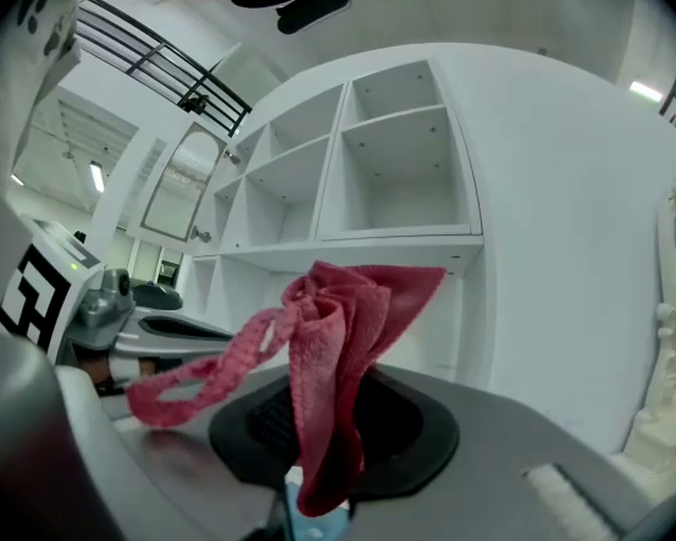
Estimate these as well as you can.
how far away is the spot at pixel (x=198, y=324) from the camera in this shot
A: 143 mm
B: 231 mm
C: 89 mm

A

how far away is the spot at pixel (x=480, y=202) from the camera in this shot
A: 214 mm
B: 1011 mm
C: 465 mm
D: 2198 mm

A

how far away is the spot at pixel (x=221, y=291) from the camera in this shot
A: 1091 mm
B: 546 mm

B

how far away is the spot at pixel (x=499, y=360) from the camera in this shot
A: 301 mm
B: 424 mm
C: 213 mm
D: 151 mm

A

